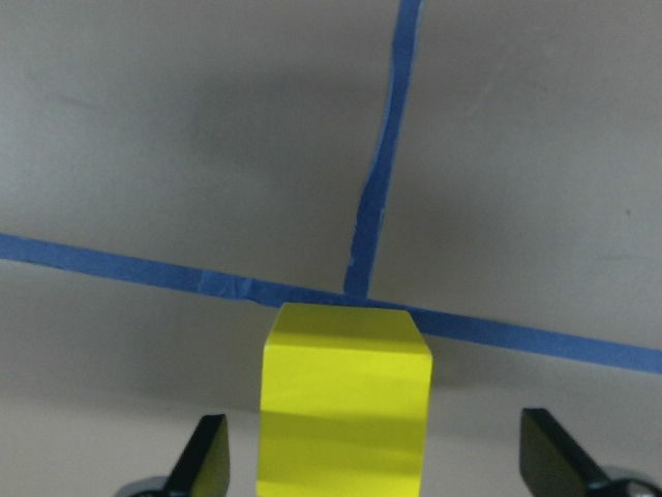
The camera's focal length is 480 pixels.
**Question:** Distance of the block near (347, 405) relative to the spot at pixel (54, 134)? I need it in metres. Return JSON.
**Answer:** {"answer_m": 0.148}

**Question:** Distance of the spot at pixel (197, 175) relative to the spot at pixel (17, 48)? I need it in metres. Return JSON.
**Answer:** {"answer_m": 0.081}

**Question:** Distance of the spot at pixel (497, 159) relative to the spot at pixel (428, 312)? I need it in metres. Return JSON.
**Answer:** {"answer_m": 0.065}

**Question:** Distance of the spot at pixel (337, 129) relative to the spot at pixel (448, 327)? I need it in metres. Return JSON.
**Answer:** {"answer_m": 0.090}

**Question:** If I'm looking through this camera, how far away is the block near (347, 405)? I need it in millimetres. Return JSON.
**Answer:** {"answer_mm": 146}

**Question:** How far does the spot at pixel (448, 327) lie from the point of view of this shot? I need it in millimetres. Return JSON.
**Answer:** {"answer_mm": 193}

